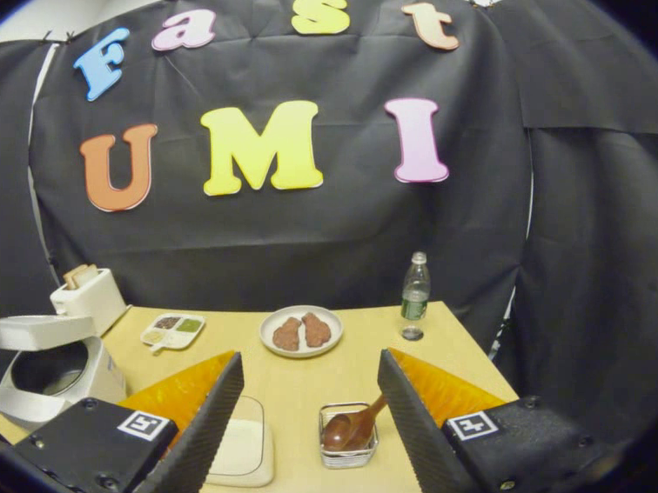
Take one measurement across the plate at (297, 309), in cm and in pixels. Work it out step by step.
True size ≈ 20.4 cm
Edges: (259, 331), (342, 331)
Size in pixels = 342 − 259 = 83 px
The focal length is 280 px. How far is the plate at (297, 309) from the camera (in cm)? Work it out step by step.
Depth = focal length × true size / size in pixels = 280 × 20.4 / 83 = 68.8 cm
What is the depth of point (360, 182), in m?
0.81
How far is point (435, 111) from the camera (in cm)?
74.3
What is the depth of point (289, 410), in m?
0.42
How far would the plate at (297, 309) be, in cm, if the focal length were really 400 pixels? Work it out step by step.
Depth = focal length × true size / size in pixels = 400 × 20.4 / 83 = 98.3 cm
